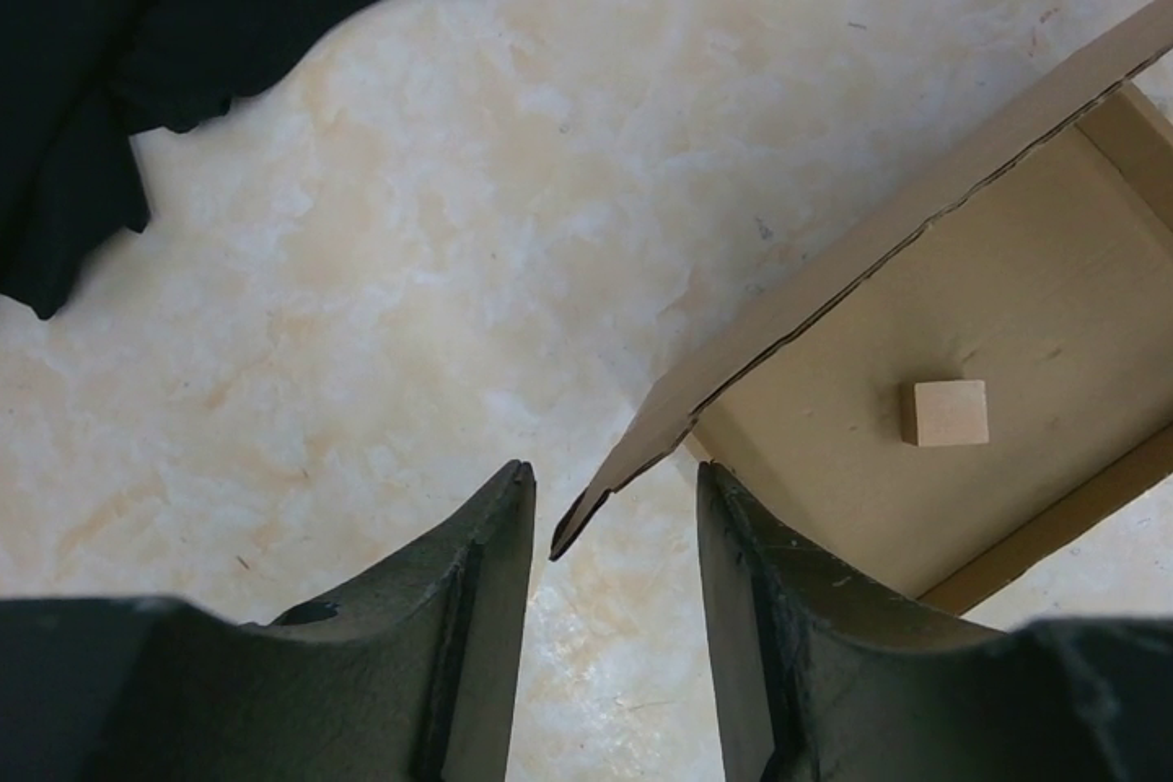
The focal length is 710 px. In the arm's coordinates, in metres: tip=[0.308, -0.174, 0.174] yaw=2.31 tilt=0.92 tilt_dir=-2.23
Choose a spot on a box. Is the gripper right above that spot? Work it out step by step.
Box: pixel (1071, 276)
Where the gripper would land: (693, 449)
Offset right in the picture ≈ 0.149 m
Offset up in the picture ≈ 0.070 m
Picture right, in the arm's axes = (cos(yaw), sin(yaw)) = (cos(2.31), sin(2.31)) = (-0.674, 0.739)
Picture up, in the arm's axes = (-sin(yaw), cos(yaw)) = (-0.739, -0.674)
Move = offset right · picture right + offset up · picture up = 0.149 · (-0.674, 0.739) + 0.070 · (-0.739, -0.674) = (-0.152, 0.063) m
New position = tip + move = (0.308, -0.174) + (-0.152, 0.063) = (0.156, -0.111) m
Distance to move = √((-0.152)² + 0.063²) = 0.165 m
Lined up (within 0.02 m)? 0.165 ≥ 0.02, so no
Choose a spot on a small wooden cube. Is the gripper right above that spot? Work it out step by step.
Small wooden cube: pixel (945, 406)
Where the gripper would land: (693, 449)
Offset right in the picture ≈ 0.096 m
Offset up in the picture ≈ 0.018 m
Picture right, in the arm's axes = (cos(yaw), sin(yaw)) = (cos(2.31), sin(2.31)) = (-0.674, 0.739)
Picture up, in the arm's axes = (-sin(yaw), cos(yaw)) = (-0.739, -0.674)
Move = offset right · picture right + offset up · picture up = 0.096 · (-0.674, 0.739) + 0.018 · (-0.739, -0.674) = (-0.078, 0.059) m
New position = tip + move = (0.308, -0.174) + (-0.078, 0.059) = (0.230, -0.115) m
Distance to move = √((-0.078)² + 0.059²) = 0.098 m
Lined up (within 0.02 m)? 0.098 ≥ 0.02, so no
